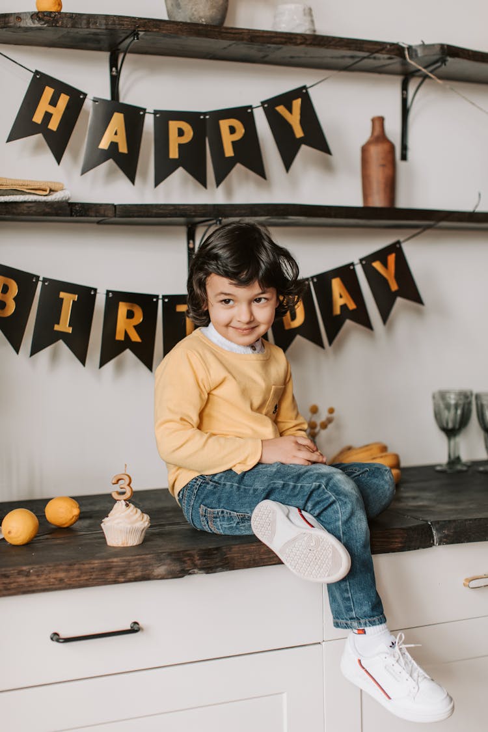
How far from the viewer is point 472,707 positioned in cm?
156

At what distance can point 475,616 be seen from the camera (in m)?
1.56

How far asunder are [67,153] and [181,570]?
102 cm

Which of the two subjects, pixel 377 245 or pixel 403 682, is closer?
pixel 403 682

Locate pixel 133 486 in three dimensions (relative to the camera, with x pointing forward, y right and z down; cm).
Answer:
(193, -27, 30)

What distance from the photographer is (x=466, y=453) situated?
2254mm

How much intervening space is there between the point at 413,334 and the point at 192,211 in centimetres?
79

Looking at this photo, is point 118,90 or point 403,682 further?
point 118,90

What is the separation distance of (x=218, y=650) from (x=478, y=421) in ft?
3.56

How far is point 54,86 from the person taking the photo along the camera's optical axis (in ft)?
5.54

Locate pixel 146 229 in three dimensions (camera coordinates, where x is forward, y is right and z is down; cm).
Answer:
(191, -24, -33)

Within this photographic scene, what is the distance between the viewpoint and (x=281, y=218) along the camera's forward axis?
5.91ft

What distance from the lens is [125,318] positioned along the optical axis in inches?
70.0

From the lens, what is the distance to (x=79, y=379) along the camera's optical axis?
187 cm

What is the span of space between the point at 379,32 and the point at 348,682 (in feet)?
5.26

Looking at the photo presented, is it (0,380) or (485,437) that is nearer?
(0,380)

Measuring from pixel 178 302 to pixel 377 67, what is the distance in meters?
0.82

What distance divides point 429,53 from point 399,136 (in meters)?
0.27

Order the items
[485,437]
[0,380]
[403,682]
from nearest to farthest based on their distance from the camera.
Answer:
[403,682]
[0,380]
[485,437]

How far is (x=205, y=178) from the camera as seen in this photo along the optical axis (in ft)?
5.96

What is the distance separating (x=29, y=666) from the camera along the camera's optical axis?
127cm

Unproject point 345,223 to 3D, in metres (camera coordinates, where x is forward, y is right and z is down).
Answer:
(1.99, 0.26, -0.36)

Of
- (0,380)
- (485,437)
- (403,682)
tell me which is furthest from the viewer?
(485,437)
